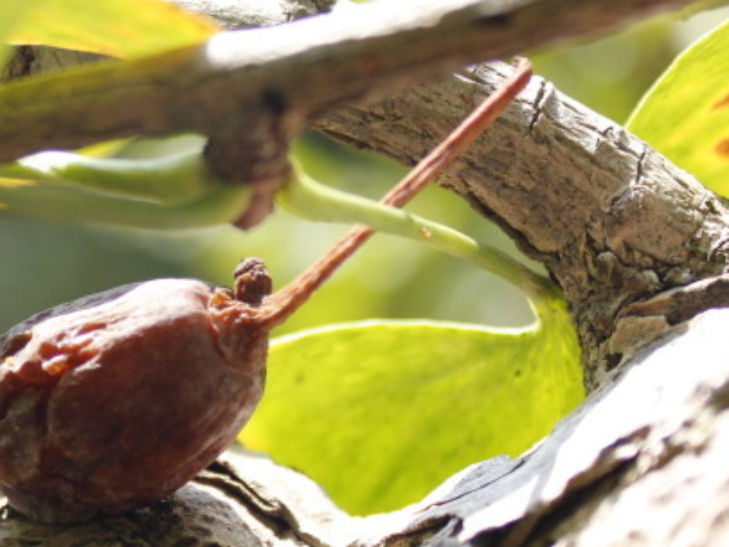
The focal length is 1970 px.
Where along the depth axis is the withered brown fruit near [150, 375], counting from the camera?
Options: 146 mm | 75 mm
146 mm
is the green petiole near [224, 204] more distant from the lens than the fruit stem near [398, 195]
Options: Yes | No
No
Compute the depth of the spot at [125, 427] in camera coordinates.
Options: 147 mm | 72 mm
147 mm
